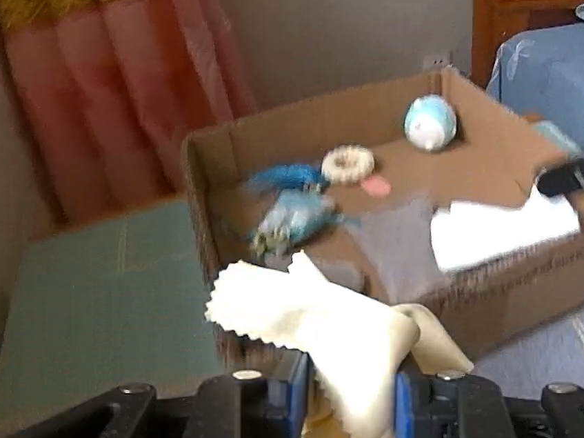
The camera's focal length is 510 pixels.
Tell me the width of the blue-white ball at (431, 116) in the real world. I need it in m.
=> 0.047m
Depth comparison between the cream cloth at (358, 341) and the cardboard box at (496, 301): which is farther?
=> The cardboard box
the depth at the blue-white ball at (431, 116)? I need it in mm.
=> 437mm
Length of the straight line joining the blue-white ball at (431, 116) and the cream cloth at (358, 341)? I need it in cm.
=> 34.2cm
